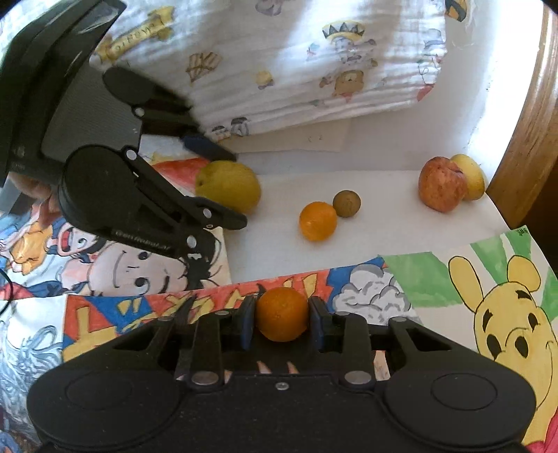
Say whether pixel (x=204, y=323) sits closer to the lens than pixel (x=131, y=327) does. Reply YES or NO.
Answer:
YES
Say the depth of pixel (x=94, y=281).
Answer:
7.0 inches
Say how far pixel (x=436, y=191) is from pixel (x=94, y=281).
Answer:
13.9 inches
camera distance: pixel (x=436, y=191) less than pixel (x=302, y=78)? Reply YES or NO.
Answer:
NO
